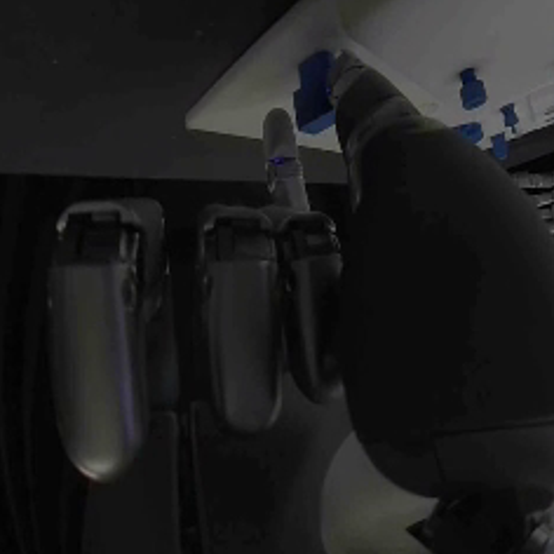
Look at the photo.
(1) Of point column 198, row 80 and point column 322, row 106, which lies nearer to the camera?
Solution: Point column 322, row 106
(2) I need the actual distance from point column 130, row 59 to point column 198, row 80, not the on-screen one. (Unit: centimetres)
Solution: 3.6 cm
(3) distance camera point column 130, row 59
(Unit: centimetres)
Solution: 11.9 cm
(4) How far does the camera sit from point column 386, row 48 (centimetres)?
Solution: 9.6 cm
